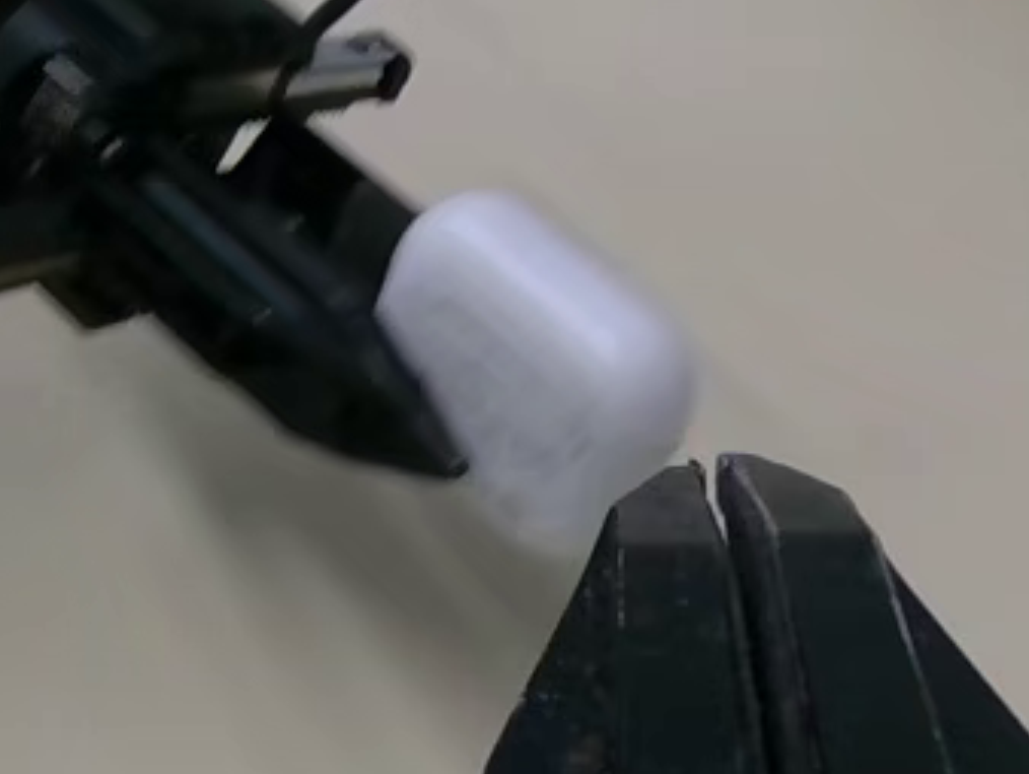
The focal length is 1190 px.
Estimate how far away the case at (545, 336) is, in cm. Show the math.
Physical size ~ 3.4 cm
Endpoints: (452, 433), (611, 269)
Size in the image = sqrt((611 - 452)**2 + (433 - 269)**2) = 228 px
Depth = focal length * physical size / size in the image = 1190 * 3.4 / 228 = 17.7 cm
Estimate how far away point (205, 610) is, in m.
0.26
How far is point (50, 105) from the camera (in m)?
0.19
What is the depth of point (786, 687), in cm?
6.6
